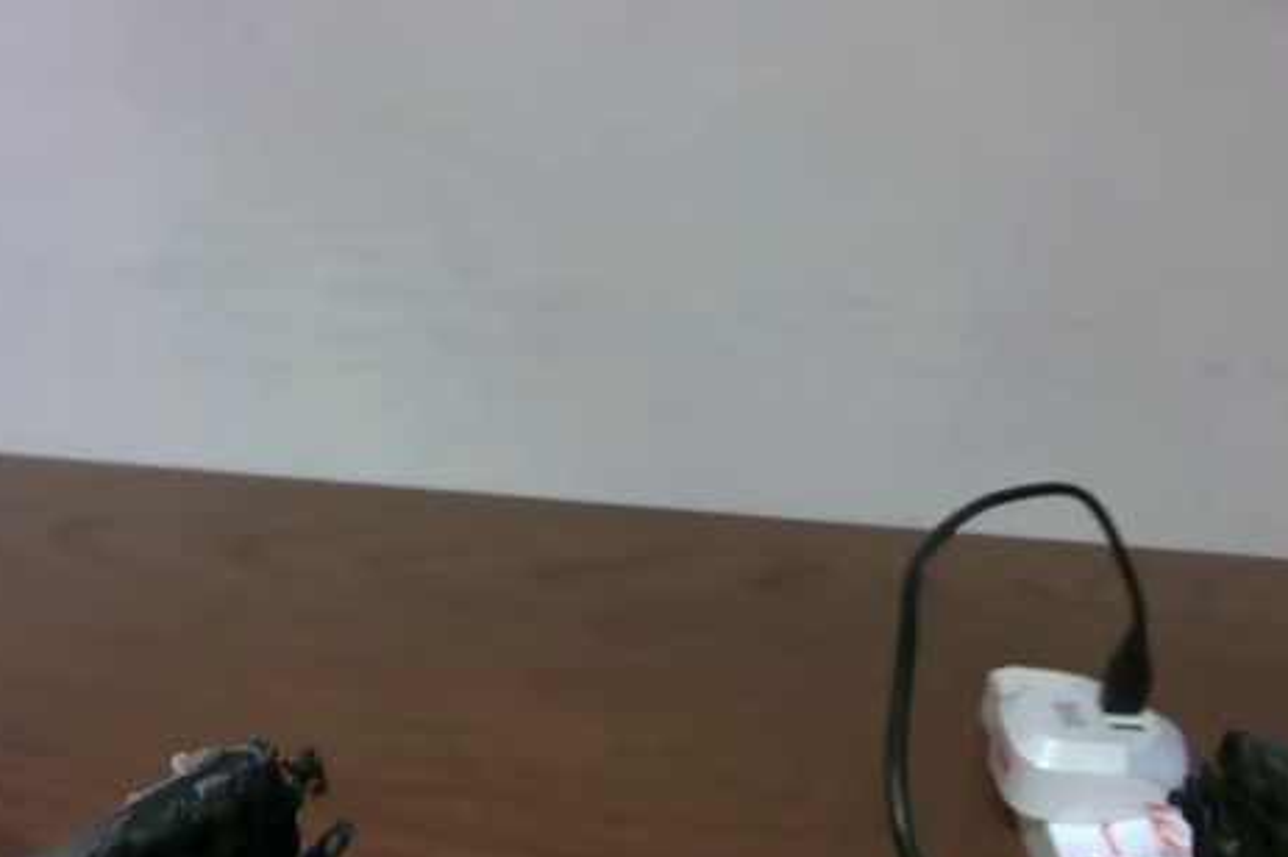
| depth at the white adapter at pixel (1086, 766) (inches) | 13.2 |
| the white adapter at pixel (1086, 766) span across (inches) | 2.8 |
